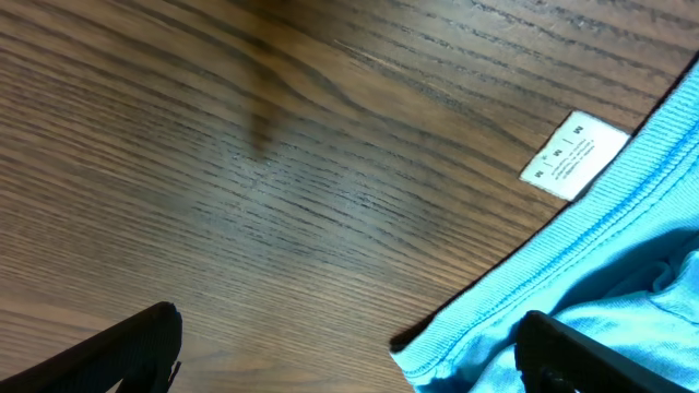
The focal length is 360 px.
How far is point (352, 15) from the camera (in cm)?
9.4
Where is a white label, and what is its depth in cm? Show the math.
Position in the image: (573, 154)
Endpoints: (545, 190), (602, 122)
Span in the image = √((602 - 545)² + (190 - 122)²) = 89 px
Actual span ≈ 2.7 cm
Depth = focal length × actual span / span in the image = 360 × 2.7 / 89 = 10.9 cm
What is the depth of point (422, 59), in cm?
10.0
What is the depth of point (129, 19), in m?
0.097
